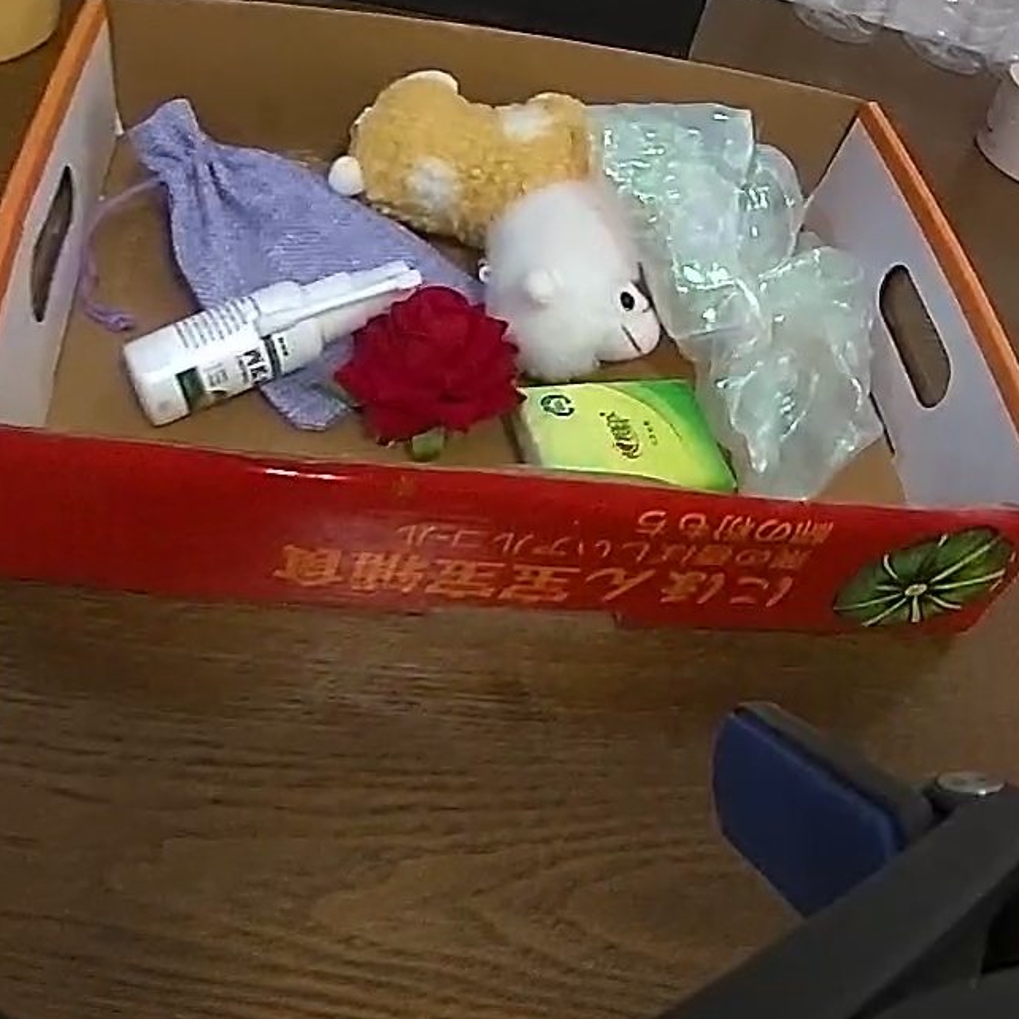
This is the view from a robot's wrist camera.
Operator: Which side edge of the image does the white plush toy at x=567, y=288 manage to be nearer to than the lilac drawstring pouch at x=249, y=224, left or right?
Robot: Right.
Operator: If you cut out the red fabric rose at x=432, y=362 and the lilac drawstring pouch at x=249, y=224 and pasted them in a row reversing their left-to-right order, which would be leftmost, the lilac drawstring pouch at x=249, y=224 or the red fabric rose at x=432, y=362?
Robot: The red fabric rose.
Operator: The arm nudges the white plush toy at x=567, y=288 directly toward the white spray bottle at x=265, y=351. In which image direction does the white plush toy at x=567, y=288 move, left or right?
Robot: Left.
